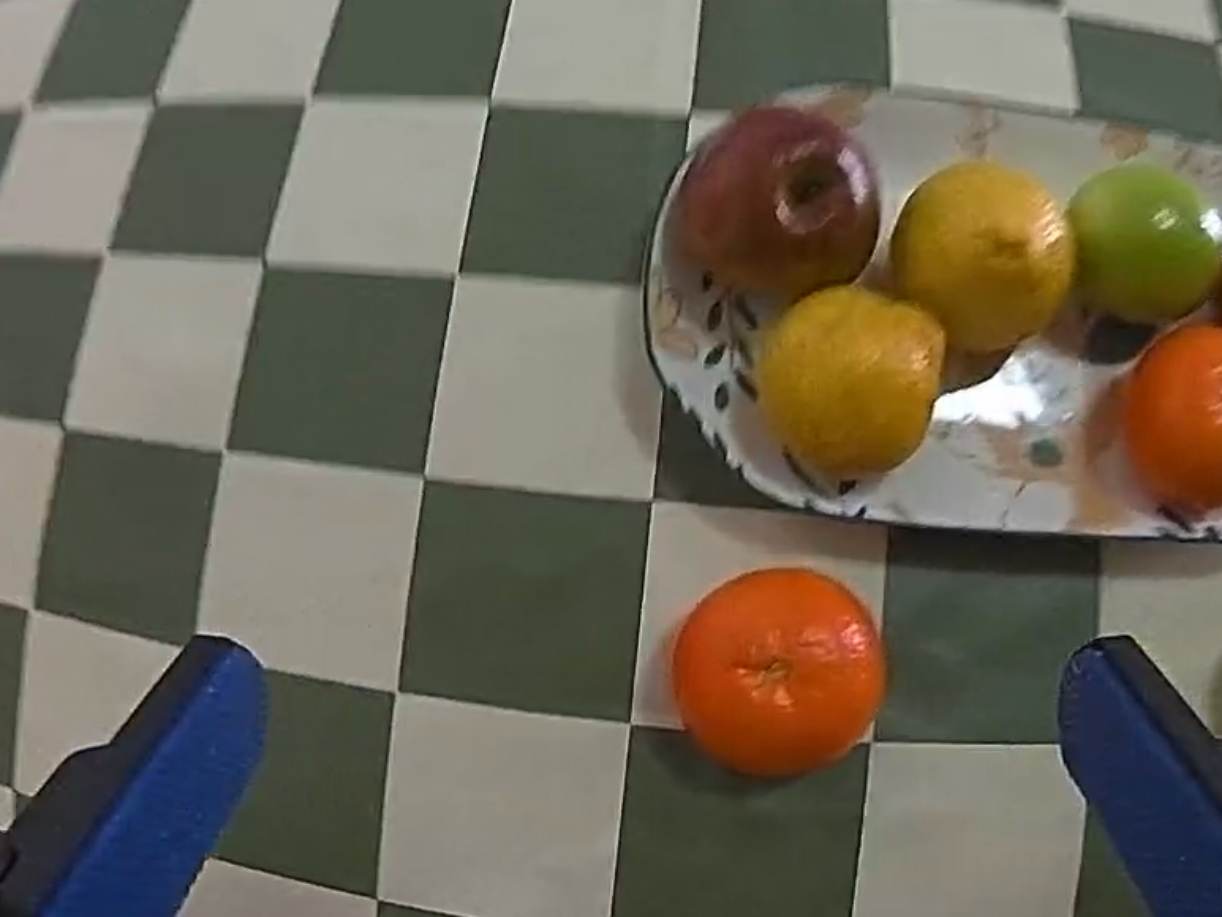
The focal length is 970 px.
What's the actual width across the red apple at (775,209) in mm?
=> 62 mm, roughly.
Estimate the distance from the camera to the patterned plate at (1022,452). Measure in mm.
=> Depth: 315 mm.
Can you estimate how wide the yellow citrus fruit at (977,252) actually is in mm?
=> My estimate is 58 mm.
Find the distance between the red apple at (775,209) and the camera. Measure in mm.
=> I'd say 282 mm.
